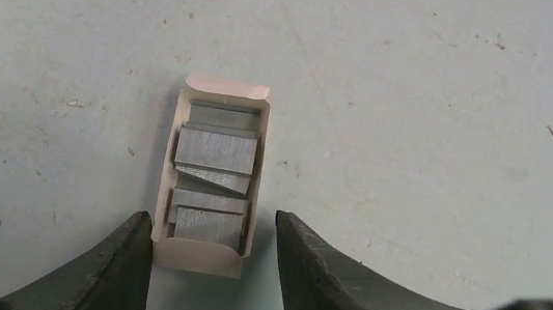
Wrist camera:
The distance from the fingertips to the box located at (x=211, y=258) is twelve millimetres.
